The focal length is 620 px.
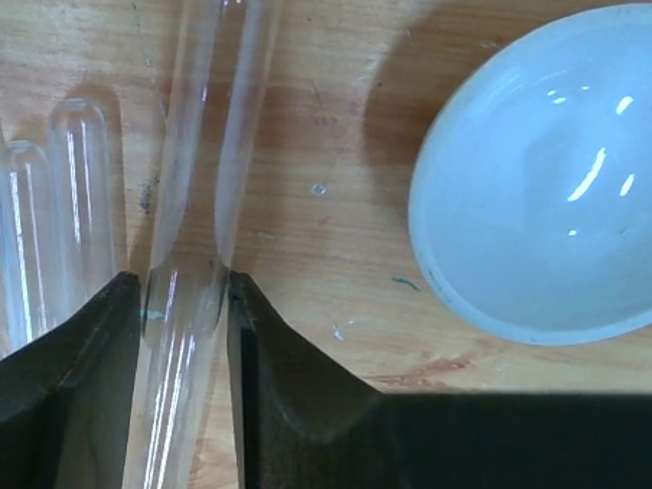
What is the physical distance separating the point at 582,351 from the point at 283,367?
10.4 cm

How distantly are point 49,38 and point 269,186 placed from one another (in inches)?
2.22

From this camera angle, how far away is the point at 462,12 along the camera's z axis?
12.4cm

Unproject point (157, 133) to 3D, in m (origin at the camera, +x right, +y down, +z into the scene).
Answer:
(-0.036, -0.024, 0.129)

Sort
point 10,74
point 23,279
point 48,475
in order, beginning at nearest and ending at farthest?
point 48,475, point 10,74, point 23,279

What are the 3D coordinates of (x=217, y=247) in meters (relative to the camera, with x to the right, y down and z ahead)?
(-0.026, 0.001, 0.145)

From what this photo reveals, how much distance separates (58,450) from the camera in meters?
0.068

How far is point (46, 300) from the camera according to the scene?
0.482 ft

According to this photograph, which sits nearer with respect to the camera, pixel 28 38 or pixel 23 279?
pixel 28 38

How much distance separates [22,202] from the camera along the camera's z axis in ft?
0.438

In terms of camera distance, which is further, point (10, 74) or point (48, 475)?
point (10, 74)

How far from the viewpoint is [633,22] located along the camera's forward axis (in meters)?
0.107

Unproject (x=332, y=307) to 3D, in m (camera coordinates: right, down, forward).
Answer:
(0.001, 0.015, 0.156)

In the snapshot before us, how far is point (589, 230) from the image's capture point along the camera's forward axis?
132mm

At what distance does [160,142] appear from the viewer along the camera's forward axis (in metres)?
0.131

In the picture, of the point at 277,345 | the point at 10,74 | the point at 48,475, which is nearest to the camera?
the point at 48,475

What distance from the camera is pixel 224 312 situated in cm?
15.4

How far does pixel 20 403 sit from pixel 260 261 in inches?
3.24

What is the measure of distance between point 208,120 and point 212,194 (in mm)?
17

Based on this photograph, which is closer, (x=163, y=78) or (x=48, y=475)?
(x=48, y=475)

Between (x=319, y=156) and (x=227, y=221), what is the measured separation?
1.02 inches

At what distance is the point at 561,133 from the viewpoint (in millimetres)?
121

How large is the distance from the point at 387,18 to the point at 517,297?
0.200 ft
